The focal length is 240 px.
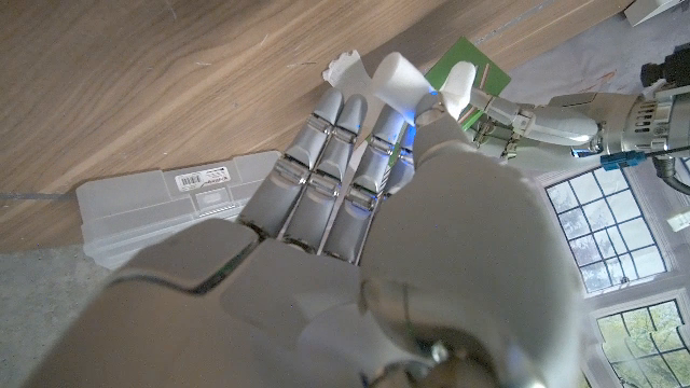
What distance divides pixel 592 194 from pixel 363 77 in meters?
0.633

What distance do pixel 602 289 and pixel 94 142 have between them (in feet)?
3.265

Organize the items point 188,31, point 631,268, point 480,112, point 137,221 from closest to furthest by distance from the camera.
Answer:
point 188,31
point 480,112
point 137,221
point 631,268

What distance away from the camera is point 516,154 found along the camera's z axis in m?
0.301

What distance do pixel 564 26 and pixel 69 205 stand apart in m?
0.973

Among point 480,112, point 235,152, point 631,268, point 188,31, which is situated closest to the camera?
point 188,31

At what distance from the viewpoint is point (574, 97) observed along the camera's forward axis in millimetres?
287

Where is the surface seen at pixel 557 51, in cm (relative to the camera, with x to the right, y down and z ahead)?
(54.5, -36.6, 62.6)

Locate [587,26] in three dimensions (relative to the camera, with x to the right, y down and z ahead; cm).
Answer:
(58.4, -40.0, 58.8)

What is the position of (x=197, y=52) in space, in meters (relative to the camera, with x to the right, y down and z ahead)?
(-0.138, -0.126, 0.218)

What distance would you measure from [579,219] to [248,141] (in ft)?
2.548

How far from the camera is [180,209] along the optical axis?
0.358m

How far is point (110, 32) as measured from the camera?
176mm

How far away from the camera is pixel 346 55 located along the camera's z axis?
0.306 meters

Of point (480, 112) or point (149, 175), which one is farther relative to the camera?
point (149, 175)

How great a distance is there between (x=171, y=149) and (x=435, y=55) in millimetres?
431

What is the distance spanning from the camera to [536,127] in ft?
0.777

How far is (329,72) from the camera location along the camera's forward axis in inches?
12.73

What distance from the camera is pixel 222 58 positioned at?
0.235 m

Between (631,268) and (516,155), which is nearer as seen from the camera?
(516,155)

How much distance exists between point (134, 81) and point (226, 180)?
204mm

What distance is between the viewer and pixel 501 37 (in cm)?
44.9

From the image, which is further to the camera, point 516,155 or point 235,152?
point 235,152
